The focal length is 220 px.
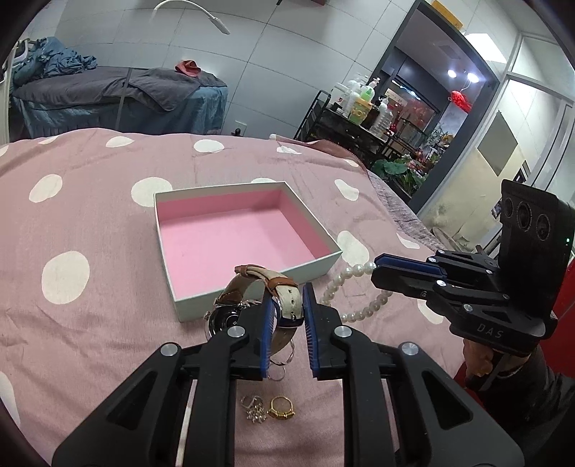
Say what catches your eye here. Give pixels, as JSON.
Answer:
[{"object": "dotted bedspread", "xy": [89, 215]}]

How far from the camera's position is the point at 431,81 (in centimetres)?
311.2

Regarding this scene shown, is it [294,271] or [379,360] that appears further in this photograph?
[294,271]

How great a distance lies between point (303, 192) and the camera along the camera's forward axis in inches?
16.59

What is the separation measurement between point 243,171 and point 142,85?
64.2 cm

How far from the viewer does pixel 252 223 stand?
1.054 feet

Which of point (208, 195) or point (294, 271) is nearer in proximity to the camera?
point (294, 271)

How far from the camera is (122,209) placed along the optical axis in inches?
9.38

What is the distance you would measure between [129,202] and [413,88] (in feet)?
17.269

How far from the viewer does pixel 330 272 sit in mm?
298

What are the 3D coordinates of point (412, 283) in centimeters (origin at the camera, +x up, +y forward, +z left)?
(-3.4, 12.7, -8.3)

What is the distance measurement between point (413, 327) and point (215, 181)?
397mm

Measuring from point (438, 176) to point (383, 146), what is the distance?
1.066 meters

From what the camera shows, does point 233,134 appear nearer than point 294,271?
No

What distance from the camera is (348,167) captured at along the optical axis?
1.931 ft

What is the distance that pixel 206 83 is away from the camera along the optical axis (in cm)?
79.1

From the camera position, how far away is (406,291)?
0.128 m

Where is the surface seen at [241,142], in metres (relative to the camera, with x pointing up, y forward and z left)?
(0.218, 0.501, 0.111)
